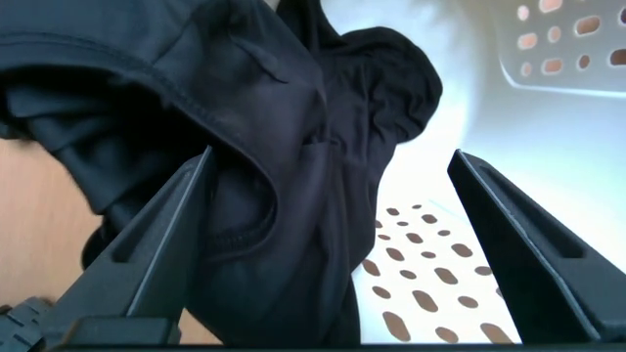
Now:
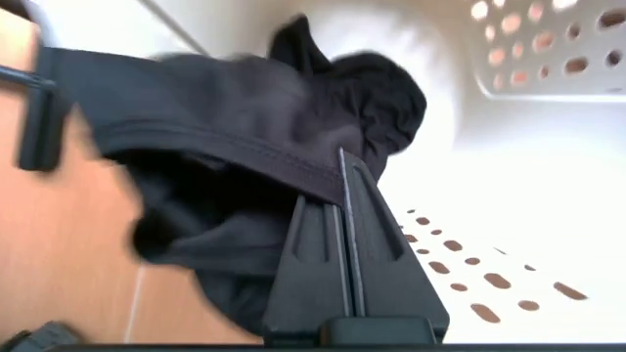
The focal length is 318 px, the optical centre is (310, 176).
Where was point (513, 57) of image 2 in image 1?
[547, 42]
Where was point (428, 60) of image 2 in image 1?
[448, 43]
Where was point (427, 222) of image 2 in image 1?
[434, 220]
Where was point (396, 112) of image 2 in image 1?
[409, 97]
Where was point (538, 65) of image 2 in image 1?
[577, 53]
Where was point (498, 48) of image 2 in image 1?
[530, 31]
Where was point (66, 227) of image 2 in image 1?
[48, 200]
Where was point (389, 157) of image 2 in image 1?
[397, 146]
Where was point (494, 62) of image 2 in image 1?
[524, 46]
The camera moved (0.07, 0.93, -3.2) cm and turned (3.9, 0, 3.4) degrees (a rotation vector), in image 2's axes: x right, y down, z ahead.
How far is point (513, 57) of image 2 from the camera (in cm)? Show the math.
Match in image 1: (547, 42)
Lens distortion: small
Corrected for the turn = (547, 42) rotated by (-3.9, 0, -3.4) degrees = (533, 54)
Disparity in x = 533 - 513 = 20 px
Pixels from centre = 533 - 310 = 223 px
Depth = (focal length * move right - pixels from centre * move ahead) / disparity = (318 * 0.07 - 223 * (-3.2)) / 20 = (22.26 - (-713.6)) / 20 = 735.86 / 20 = 36.8 cm
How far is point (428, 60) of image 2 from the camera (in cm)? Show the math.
Match in image 1: (448, 43)
Lens distortion: small
Corrected for the turn = (448, 43) rotated by (-3.9, 0, -3.4) degrees = (437, 60)
Disparity in x = 437 - 428 = 9 px, too small to triangulate
Depth by eye: about 46.4 cm
